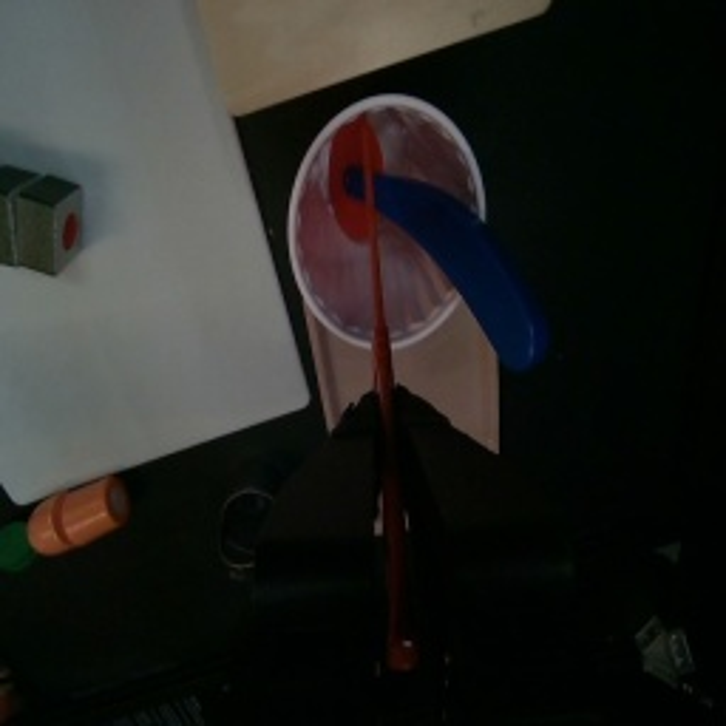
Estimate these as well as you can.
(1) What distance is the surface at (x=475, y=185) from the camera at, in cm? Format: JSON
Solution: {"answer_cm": 22.1}
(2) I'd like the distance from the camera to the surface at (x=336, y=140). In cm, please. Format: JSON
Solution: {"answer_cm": 27.9}
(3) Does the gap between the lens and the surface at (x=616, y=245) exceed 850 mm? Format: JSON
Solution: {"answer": false}
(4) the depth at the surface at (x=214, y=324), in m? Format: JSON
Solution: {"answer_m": 0.347}
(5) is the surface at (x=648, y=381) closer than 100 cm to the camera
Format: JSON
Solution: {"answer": true}
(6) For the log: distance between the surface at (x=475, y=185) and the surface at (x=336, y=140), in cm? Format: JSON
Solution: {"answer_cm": 10.1}
